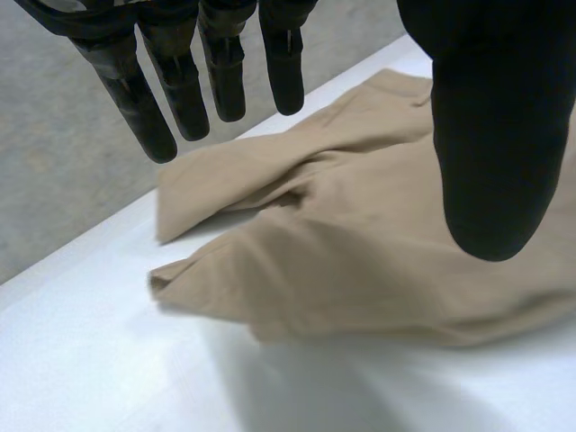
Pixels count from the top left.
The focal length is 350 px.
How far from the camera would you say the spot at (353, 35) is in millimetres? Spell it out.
eight hundred twenty-four millimetres
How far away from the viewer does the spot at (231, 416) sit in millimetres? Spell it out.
two hundred two millimetres
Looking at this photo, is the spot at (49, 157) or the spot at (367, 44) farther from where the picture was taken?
the spot at (367, 44)
